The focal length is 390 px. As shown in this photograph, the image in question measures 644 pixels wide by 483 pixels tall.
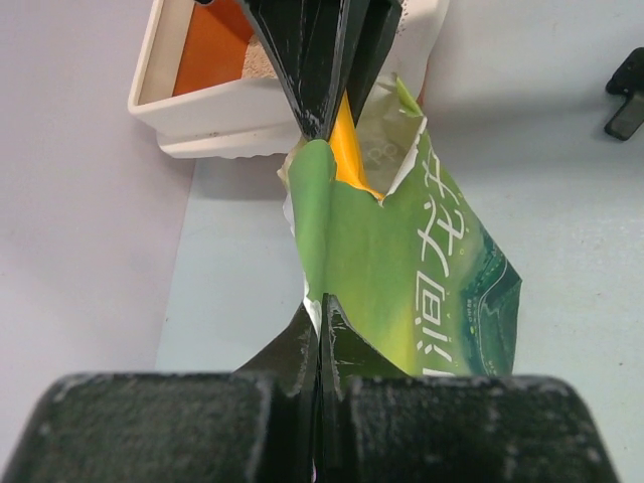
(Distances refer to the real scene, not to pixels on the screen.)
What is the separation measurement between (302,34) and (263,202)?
0.379 m

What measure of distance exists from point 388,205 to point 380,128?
45mm

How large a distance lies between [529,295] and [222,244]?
0.413m

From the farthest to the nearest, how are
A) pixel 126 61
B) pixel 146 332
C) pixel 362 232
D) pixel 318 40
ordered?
pixel 146 332 > pixel 126 61 > pixel 318 40 > pixel 362 232

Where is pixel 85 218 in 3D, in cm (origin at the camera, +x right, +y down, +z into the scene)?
(-31.8, -3.4, 51.5)

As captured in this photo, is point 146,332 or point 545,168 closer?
point 545,168

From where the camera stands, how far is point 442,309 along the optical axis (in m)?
0.206

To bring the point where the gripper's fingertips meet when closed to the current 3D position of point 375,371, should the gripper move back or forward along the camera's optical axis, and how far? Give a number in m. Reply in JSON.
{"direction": "back", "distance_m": 0.072}

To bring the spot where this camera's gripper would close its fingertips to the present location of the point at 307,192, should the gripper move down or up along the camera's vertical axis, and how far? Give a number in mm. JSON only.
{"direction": "up", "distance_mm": 37}

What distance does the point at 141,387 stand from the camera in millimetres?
34

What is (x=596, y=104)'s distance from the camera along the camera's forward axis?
0.355m

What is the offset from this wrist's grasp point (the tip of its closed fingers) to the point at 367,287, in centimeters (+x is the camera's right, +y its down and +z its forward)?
(1.9, 0.0, 1.1)

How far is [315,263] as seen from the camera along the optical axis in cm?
13.1

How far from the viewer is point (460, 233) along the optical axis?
0.726 ft

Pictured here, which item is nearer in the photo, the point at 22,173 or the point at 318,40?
the point at 318,40

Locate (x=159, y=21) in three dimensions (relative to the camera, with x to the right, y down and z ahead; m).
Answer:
(-0.217, -0.291, 0.508)

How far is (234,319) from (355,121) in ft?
1.350

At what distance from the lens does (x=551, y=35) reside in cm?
38.7

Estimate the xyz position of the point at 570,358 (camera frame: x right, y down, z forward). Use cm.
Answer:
(20.9, 9.7, 33.2)

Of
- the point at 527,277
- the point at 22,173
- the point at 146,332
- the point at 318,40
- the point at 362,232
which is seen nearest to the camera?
the point at 362,232

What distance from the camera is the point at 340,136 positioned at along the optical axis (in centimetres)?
19.0

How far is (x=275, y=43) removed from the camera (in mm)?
197

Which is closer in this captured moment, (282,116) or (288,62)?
(288,62)

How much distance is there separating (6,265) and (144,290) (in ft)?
0.581

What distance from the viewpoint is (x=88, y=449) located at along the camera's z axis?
0.101 ft

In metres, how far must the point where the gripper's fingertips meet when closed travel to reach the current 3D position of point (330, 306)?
0.024

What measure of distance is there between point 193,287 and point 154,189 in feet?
0.526
